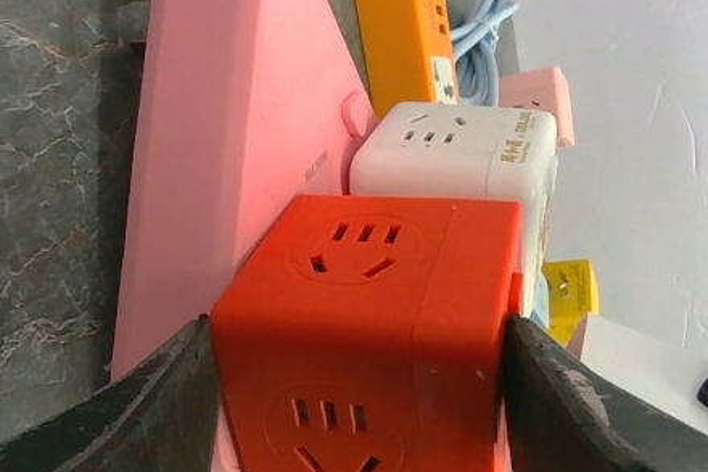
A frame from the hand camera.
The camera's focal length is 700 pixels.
Q1. If a vertical crop line were drawn between the white charger and the red cube socket, which side, right or left, should you keep to retain the white charger?
A1. Right.

Q2. After turning the image 90 degrees counterclockwise, is the red cube socket above or below the white charger?
A2. Below.

Q3. Ranked by vertical place in the image, with rank 1 nearest the top edge, which of the red cube socket or the white charger has the higher-numbered rank?
A3. The red cube socket.

Q4. Pulled directly away from the camera, would the white charger lead the way ahead of the red cube socket?
A4. Yes.

Q5. Suppose scene points in front of the lens get negative z values. Which object's z is the minimum of the two, the red cube socket or the white charger?
A5. The white charger.

Q6. If the photo is revealed on screen with a downward wipe, which of the white charger or the red cube socket shows up first?
A6. The white charger.

